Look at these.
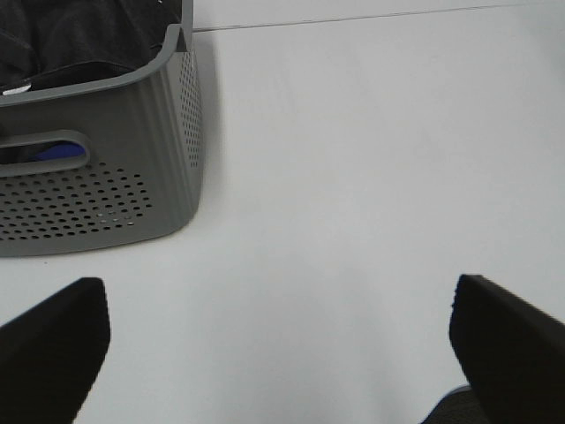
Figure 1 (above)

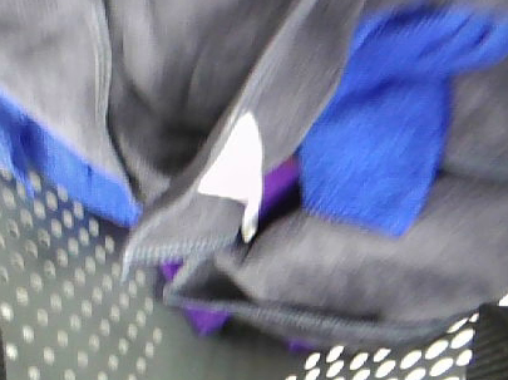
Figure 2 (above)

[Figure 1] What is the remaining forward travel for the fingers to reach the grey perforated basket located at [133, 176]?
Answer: Around 9.3 inches to go.
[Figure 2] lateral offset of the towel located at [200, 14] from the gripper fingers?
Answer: Approximately 0.4 inches to the left.
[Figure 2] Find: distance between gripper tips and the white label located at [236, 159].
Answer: Something like 2.4 inches.
